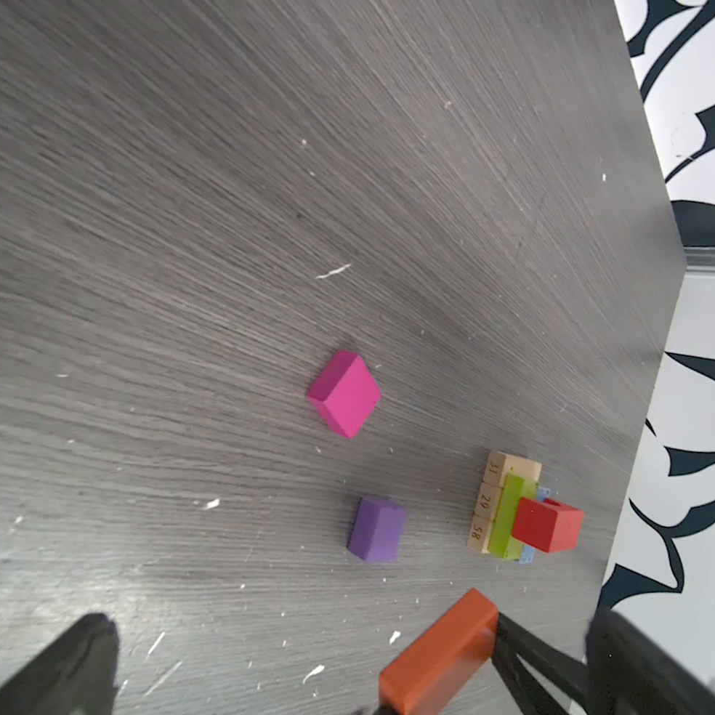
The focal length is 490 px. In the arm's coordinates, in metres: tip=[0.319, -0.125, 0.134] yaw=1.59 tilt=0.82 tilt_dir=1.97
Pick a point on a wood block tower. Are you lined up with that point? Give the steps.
Wood block tower: pixel (509, 511)
Spot straight below the gripper: (106, 466)
Error right in the picture ≈ 0.279 m
Error up in the picture ≈ -0.105 m
Picture right, in the arm's axes = (cos(yaw), sin(yaw)) = (cos(1.59), sin(1.59)) = (-0.019, 1.000)
Picture up, in the arm's axes = (-sin(yaw), cos(yaw)) = (-1.000, -0.019)
Move = error right × picture right + error up × picture up = 0.279 × (-0.019, 1.000) + (-0.105) × (-1.000, -0.019) = (0.100, 0.281) m
Goal = tip + move = (0.319, -0.125) + (0.100, 0.281) = (0.419, 0.156) m
Length of the move = √(0.100² + 0.281²) = 0.298 m
Lined up (within 0.02 m)? 0.298 ≥ 0.02, so no
